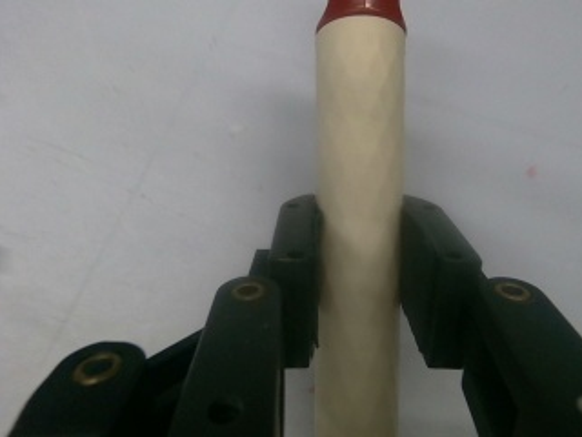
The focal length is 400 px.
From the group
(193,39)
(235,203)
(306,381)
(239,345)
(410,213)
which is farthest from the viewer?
(193,39)

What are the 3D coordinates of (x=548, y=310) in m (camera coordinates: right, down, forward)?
(0.045, 0.016, 0.065)

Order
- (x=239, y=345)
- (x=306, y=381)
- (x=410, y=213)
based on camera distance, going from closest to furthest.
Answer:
(x=239, y=345)
(x=410, y=213)
(x=306, y=381)

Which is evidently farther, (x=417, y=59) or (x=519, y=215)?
(x=417, y=59)

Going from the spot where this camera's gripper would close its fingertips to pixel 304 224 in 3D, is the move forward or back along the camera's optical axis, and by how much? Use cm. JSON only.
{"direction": "back", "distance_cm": 1.8}

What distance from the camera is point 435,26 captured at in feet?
0.538

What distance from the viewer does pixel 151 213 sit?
146mm

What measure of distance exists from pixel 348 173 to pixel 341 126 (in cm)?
1.2

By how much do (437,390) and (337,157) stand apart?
81 millimetres

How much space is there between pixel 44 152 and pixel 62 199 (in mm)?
22

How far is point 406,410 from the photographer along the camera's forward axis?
4.70 inches

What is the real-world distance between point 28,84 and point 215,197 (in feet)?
0.307

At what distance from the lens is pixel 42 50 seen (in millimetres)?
173

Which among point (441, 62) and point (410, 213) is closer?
point (410, 213)

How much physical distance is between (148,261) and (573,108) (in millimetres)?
172

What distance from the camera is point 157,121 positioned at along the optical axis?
158 mm

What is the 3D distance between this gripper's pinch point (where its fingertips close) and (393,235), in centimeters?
1.8

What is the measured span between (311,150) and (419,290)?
0.261 ft

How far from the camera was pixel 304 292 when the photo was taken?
79 millimetres

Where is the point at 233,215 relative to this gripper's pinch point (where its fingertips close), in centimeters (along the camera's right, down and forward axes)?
(-3.9, -1.0, 3.2)

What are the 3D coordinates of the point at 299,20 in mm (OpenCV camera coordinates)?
(4, -85, 169)

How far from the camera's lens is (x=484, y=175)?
141mm

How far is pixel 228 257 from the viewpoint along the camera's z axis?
0.456 ft

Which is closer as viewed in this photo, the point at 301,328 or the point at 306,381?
the point at 301,328

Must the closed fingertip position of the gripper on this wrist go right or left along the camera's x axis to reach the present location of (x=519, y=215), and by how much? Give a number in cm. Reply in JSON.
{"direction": "right", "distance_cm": 6.4}

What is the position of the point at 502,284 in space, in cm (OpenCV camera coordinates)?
(4.1, 1.3, 7.3)

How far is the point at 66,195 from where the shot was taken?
151mm
